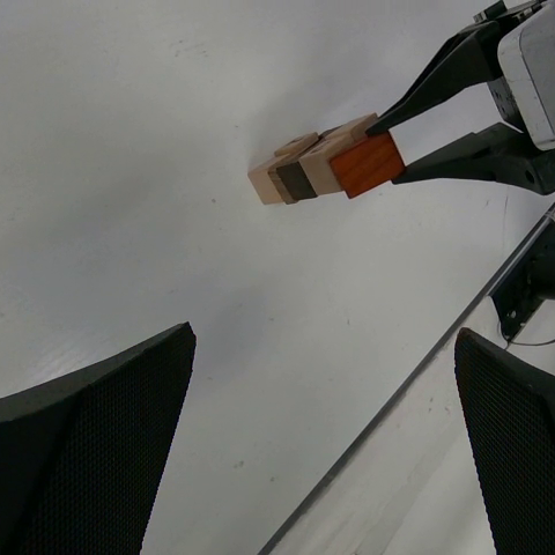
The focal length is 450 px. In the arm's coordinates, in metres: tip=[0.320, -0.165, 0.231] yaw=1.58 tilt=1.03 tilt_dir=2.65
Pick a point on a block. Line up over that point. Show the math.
Block: pixel (372, 162)
Where the gripper would land: (139, 295)
Gap right in the image ~ 0.107 m
Gap up in the image ~ 0.089 m
Image right, in the arm's axes = (cos(yaw), sin(yaw)) = (cos(1.58), sin(1.58)) = (-0.009, 1.000)
Image up, in the arm's axes = (-sin(yaw), cos(yaw)) = (-1.000, -0.009)
Move = gap right * image right + gap up * image up = 0.107 * (-0.009, 1.000) + 0.089 * (-1.000, -0.009) = (-0.090, 0.106) m
Target = tip + move = (0.320, -0.165) + (-0.090, 0.106) = (0.230, -0.059) m
Distance to move = sqrt((-0.090)**2 + 0.106**2) = 0.139 m
Lined up before moving (within 0.02 m)? 0.139 >= 0.02, so no
